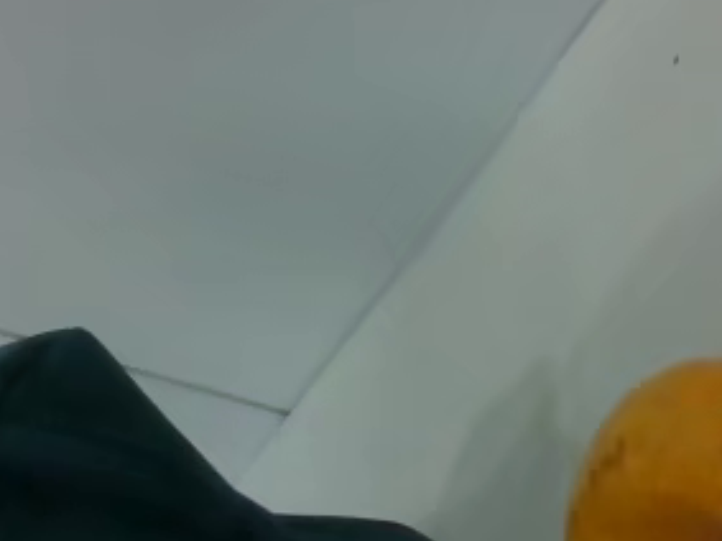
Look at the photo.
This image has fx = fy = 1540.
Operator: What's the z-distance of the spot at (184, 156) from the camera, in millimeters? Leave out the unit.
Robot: 640
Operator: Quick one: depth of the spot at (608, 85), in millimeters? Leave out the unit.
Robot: 525
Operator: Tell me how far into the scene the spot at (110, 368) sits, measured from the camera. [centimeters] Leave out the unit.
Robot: 40.8
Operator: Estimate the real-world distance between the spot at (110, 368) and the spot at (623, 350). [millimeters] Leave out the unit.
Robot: 143
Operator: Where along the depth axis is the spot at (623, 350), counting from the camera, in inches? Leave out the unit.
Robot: 17.1
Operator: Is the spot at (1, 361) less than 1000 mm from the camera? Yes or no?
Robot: yes
